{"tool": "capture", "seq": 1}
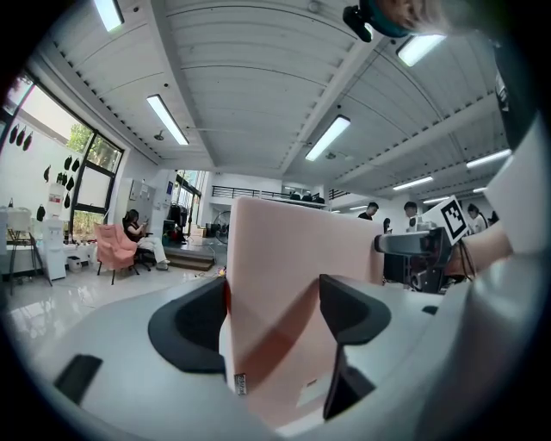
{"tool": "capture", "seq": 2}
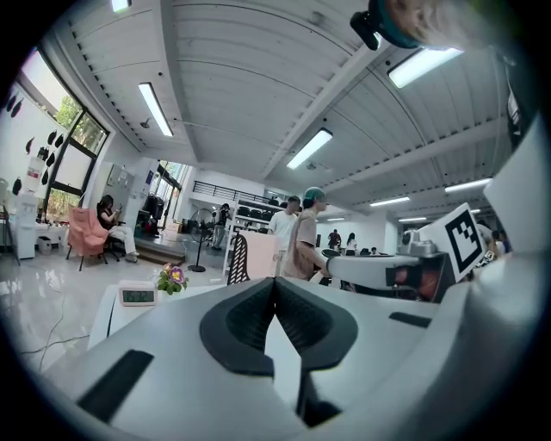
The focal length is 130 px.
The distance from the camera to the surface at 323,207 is 1.2 meters.
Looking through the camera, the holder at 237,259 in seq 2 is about 0.6 meters away.
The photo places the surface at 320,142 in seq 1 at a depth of 1.9 meters.
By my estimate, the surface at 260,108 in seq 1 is 1.7 meters from the camera.
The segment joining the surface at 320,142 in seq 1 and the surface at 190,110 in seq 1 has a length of 2.1 meters.
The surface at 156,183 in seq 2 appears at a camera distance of 4.1 meters.
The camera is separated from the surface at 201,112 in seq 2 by 1.7 meters.
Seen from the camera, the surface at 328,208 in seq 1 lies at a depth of 3.5 meters.
